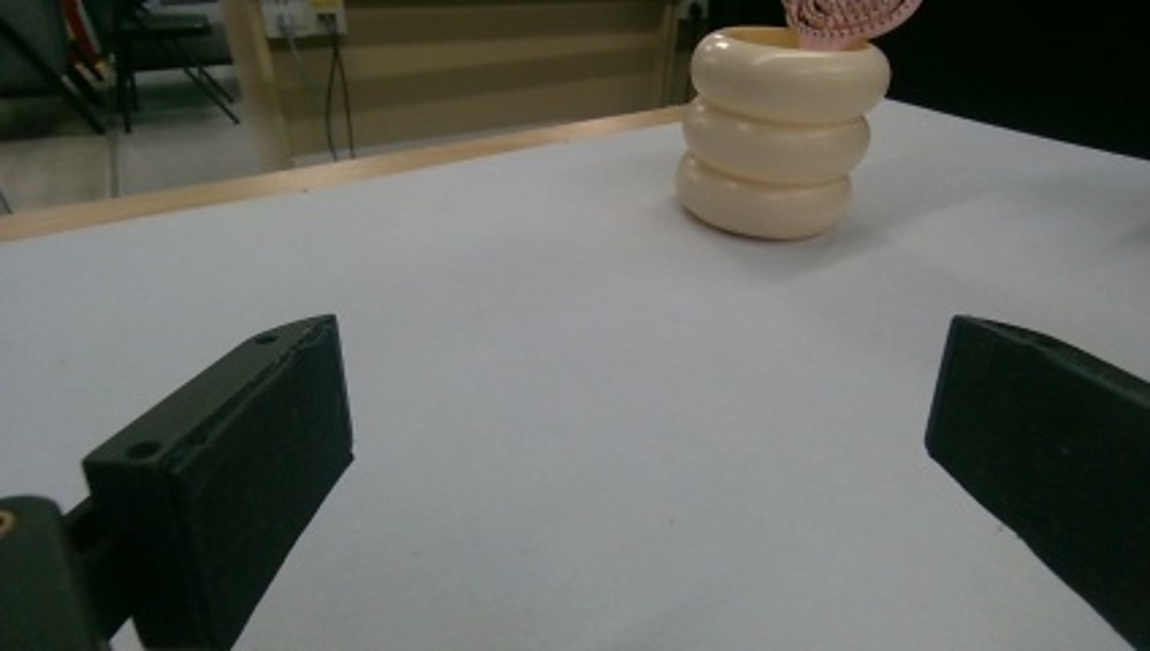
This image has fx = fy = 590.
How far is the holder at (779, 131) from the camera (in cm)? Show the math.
True size ≈ 9.8 cm
Edges: (685, 119), (867, 146)
Size in pixels = sqrt((867 - 685)^2 + (146 - 119)^2) = 184 px
Distance from the camera = focal length * true size / size in pixels = 590 * 9.8 / 184 = 31.4 cm
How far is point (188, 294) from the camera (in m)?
0.265
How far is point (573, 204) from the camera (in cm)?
36.8
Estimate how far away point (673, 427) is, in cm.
20.9
